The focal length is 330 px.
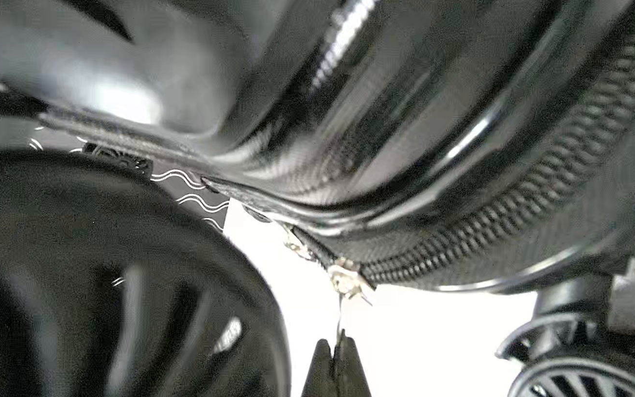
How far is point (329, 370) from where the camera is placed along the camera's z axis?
3.14 inches

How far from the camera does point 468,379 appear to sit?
0.167m

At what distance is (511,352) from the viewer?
130 mm

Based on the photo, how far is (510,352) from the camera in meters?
0.132

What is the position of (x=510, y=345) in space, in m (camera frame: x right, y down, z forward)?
(0.080, 0.056, 0.133)

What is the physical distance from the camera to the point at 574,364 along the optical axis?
0.105 m

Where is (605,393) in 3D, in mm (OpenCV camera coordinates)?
(93, 59, 102)

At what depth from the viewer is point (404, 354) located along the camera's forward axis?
0.682 ft

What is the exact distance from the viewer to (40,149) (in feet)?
0.238

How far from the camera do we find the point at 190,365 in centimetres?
8.7

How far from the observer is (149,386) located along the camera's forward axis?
8.3cm

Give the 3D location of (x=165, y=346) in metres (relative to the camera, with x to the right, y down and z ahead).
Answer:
(-0.036, 0.033, 0.084)
